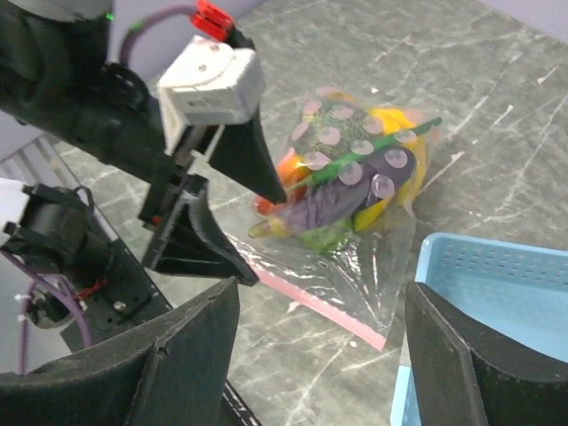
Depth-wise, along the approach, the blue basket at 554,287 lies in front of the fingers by 0.187m.
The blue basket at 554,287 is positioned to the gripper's right.
